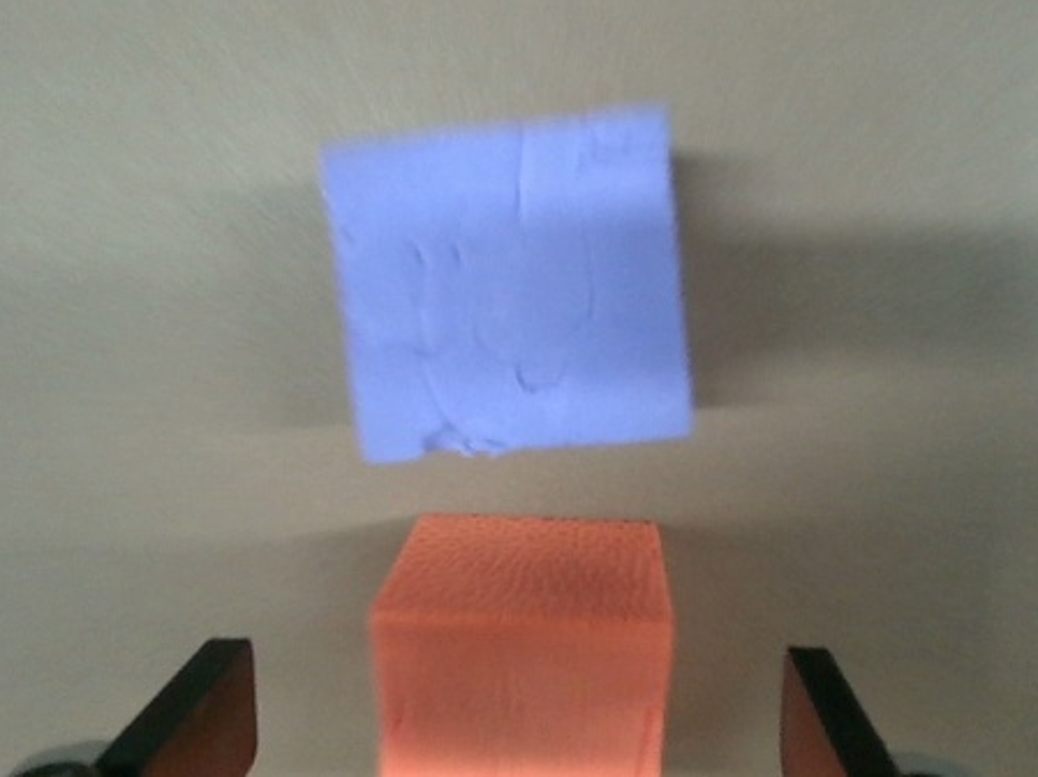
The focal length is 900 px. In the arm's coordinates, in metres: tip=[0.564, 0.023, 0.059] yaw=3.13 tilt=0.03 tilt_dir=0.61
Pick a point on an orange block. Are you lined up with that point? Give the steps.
Orange block: at (519, 625)
Spot straight below the gripper: (523, 676)
Error right in the image ≈ 0.000 m
Error up in the image ≈ 0.010 m
Image right, in the arm's axes = (cos(yaw), sin(yaw)) = (cos(3.13), sin(3.13)) = (-1.000, 0.012)
Image up, in the arm's axes = (-sin(yaw), cos(yaw)) = (-0.012, -1.000)
Move = error right × image right + error up × image up = 0.000 × (-1.000, 0.012) + 0.010 × (-0.012, -1.000) = (0.000, -0.010) m
Target = tip + move = (0.564, 0.023) + (0.000, -0.010) = (0.564, 0.013) m
Distance to move = √(0.000² + (-0.010)²) = 0.010 m
Lined up (within 0.02 m)? 0.010 < 0.02, so yes
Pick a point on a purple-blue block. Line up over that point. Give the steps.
Purple-blue block: at (509, 283)
Spot straight below the gripper: (523, 676)
Error right in the image ≈ 0.000 m
Error up in the image ≈ 0.075 m
Image right, in the arm's axes = (cos(yaw), sin(yaw)) = (cos(3.13), sin(3.13)) = (-1.000, 0.012)
Image up, in the arm's axes = (-sin(yaw), cos(yaw)) = (-0.012, -1.000)
Move = error right × image right + error up × image up = 0.000 × (-1.000, 0.012) + 0.075 × (-0.012, -1.000) = (-0.001, -0.075) m
Target = tip + move = (0.564, 0.023) + (-0.001, -0.075) = (0.563, -0.052) m
Distance to move = √((-0.001)² + (-0.075)²) = 0.075 m
Already lined up (within 0.02 m)? 0.075 ≥ 0.02, so no
